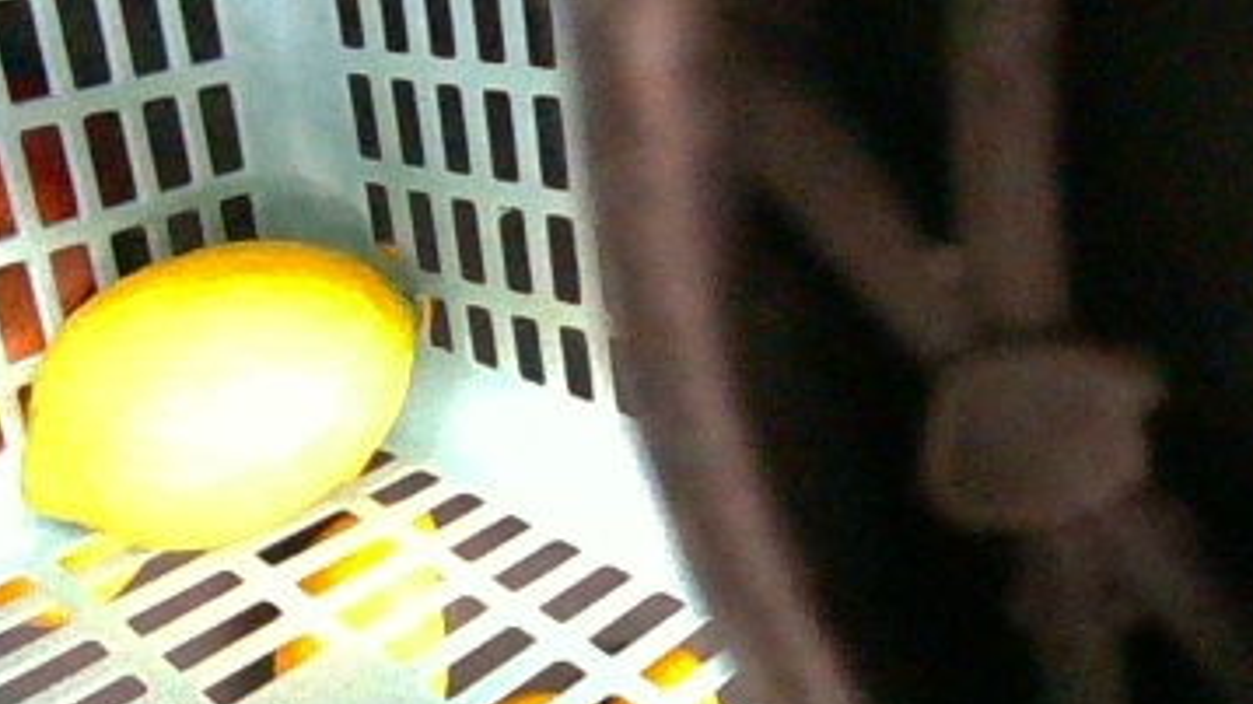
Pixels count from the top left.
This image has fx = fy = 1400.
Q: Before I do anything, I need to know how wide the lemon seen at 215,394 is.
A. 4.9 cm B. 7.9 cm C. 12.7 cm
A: B. 7.9 cm
